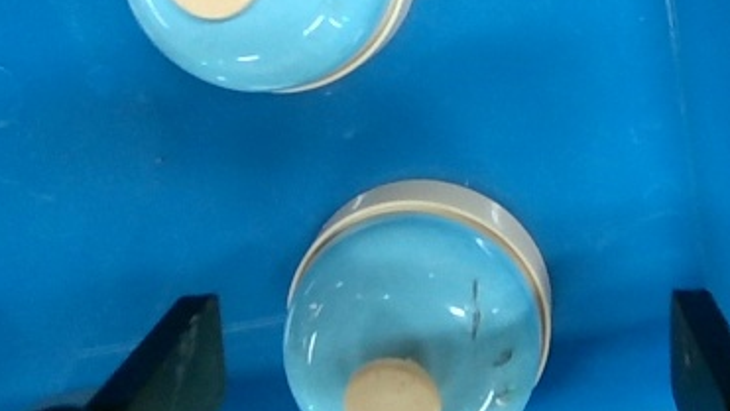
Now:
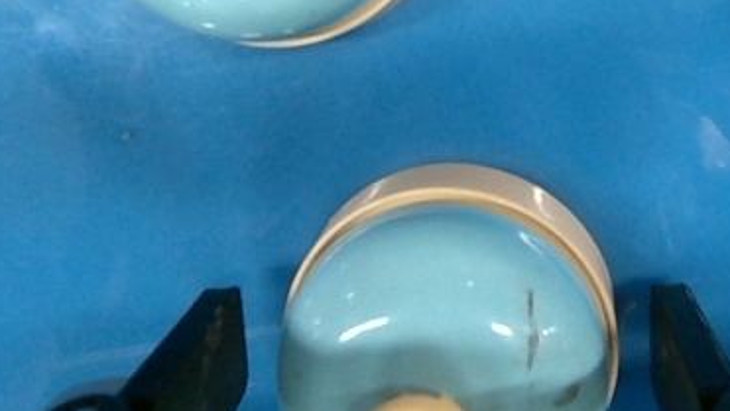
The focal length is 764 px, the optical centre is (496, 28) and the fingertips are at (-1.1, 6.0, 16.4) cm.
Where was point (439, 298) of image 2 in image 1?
[407, 286]
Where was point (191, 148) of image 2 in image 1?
[211, 169]
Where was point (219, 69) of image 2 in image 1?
[235, 106]
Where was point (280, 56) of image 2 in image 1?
[283, 96]
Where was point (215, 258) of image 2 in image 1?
[232, 256]
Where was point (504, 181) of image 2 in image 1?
[461, 195]
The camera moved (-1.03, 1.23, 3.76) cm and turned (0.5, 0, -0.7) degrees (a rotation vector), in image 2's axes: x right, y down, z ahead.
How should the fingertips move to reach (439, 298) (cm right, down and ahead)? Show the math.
In image 1: (407, 286)
Lens distortion: small
Without the rotation = (407, 286) rotated by (-0.5, 0, 0.7) degrees = (404, 292)
Parallax in x = 404 − 439 = -35 px
Pixels from centre = 404 − 496 = -92 px
Depth = (focal length × move right − pixels from centre × move ahead) ÷ parallax = (764 × (-1.03) − (-92) × 3.76) ÷ (-35) = (-786.92 − (-345.92)) ÷ (-35) = -441 ÷ (-35) = 12.6 cm
Right of the camera = (x − centre x) × depth ÷ focal length = (439 − 496) × 12.6 ÷ 764 = -0.9 cm
Down from the camera = (y − centre y) × depth ÷ focal length = (298 − 28) × 12.6 ÷ 764 = 4.5 cm
Offset = (right, down, depth) − fingertips = (-0.9, 4.5, 12.6) − (-1.1, 6.0, 16.4) = (0.2, -1.5, -3.8) cm
Between the fingers? no
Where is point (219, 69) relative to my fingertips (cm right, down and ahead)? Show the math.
In image 1: (235, 106)
Lens distortion: small
Without the rotation = (235, 106) rotated by (-0.5, 0, 0.7) degrees = (234, 110)
Parallax in y = 110 − 69 = 41 px
Pixels from centre = 110 − 28 = 82 px
Depth = (focal length × move down − pixels from centre × move ahead) ÷ parallax = (764 × 1.23 − 82 × 3.76) ÷ 41 = (939.72 − 308.32) ÷ 41 = 631.4 ÷ 41 = 15.4 cm
Right of the camera = (x − centre x) × depth ÷ focal length = (219 − 496) × 15.4 ÷ 764 = -5.6 cm
Down from the camera = (y − centre y) × depth ÷ focal length = (69 − 28) × 15.4 ÷ 764 = 0.8 cm
Offset = (right, down, depth) − fingertips = (-5.6, 0.8, 15.4) − (-1.1, 6.0, 16.4) = (-4.5, -5.2, -1.0) cm
Between the fingers? no
